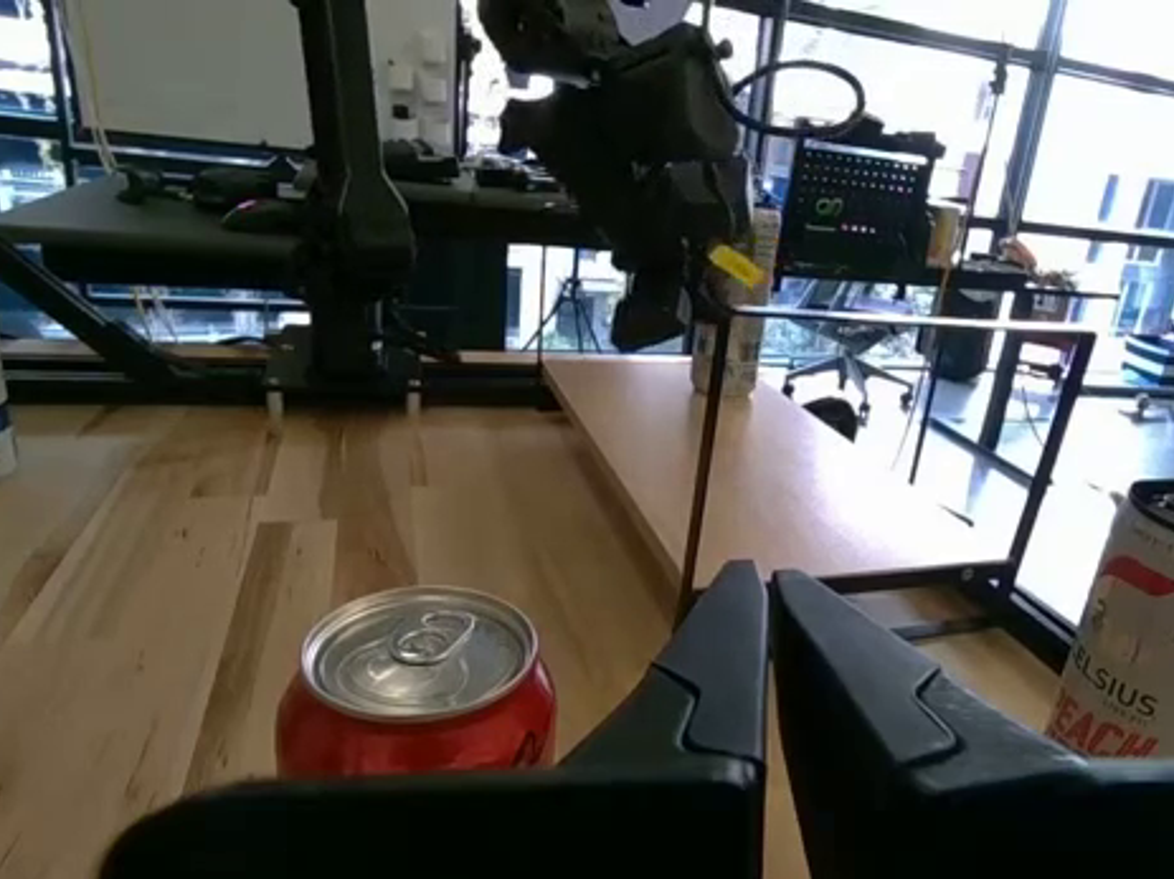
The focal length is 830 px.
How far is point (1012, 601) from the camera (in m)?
0.473
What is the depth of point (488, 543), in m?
0.504
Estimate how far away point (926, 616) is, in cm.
48.3
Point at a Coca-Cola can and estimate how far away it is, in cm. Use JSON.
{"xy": [422, 685], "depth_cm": 18.3}
